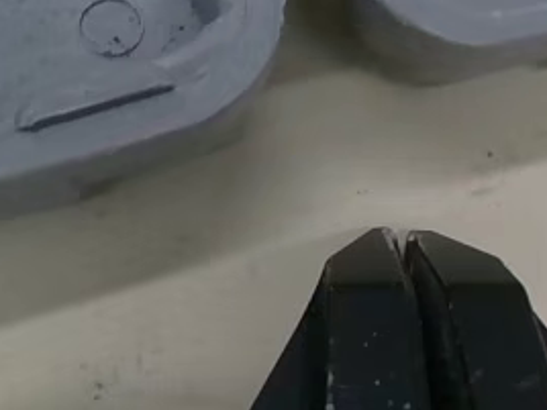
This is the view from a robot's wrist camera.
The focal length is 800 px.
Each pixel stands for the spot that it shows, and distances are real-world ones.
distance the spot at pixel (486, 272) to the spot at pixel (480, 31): 0.03m
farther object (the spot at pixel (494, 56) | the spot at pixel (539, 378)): the spot at pixel (494, 56)
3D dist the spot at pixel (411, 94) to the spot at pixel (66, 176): 0.05m
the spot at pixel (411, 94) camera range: 0.11m
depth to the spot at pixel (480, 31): 0.09m
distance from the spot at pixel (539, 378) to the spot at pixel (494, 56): 0.04m
